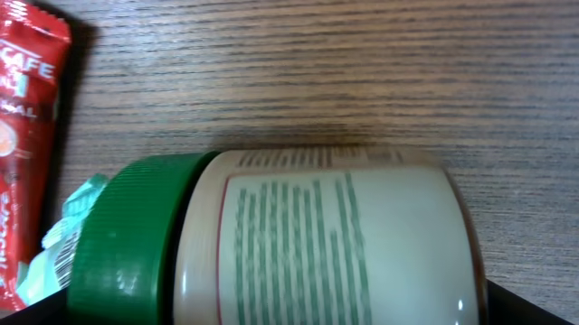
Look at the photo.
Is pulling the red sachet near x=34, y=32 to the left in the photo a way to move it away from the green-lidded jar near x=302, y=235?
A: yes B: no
A
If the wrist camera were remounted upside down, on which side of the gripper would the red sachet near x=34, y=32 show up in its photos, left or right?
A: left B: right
B
